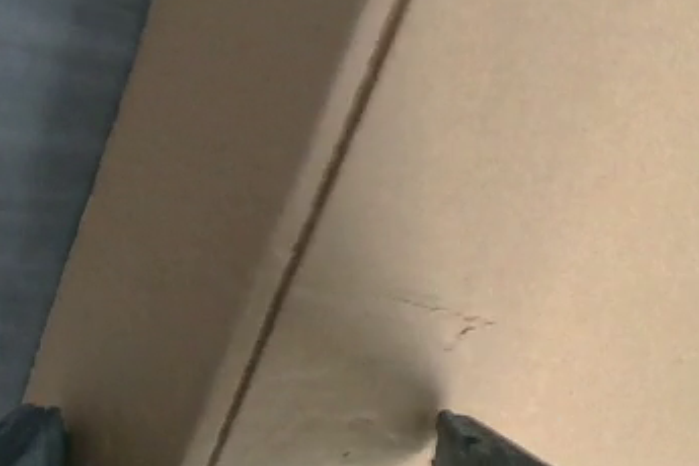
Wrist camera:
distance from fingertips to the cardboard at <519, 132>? 2.8 in
